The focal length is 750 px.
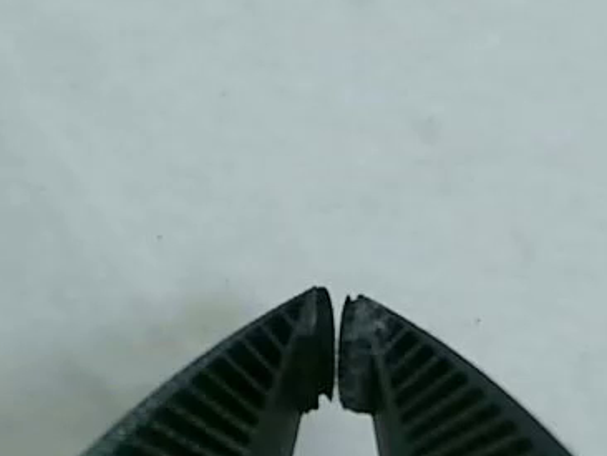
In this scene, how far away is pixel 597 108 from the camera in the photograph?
0.545 ft

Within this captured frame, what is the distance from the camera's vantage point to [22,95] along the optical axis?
0.484 feet

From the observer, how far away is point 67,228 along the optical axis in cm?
14.7

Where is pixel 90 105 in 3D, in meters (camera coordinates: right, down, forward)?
(-0.041, -0.024, 0.149)

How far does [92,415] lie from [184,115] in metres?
0.06

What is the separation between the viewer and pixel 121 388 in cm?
14.6

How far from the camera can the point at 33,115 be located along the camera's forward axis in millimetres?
148

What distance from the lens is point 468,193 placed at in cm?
16.0

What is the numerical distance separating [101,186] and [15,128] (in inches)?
0.74

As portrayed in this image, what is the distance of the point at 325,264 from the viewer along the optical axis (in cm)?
15.4

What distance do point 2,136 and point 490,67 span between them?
0.10 meters

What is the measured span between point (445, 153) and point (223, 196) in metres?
0.05

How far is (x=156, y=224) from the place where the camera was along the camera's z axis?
149mm

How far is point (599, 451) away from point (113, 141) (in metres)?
0.12

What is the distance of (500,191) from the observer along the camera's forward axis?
0.16m

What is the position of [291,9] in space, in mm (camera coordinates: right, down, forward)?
(-3, -45, 156)

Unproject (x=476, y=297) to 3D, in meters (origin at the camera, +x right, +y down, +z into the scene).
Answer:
(0.037, 0.015, 0.159)

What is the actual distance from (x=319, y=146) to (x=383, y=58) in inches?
0.94
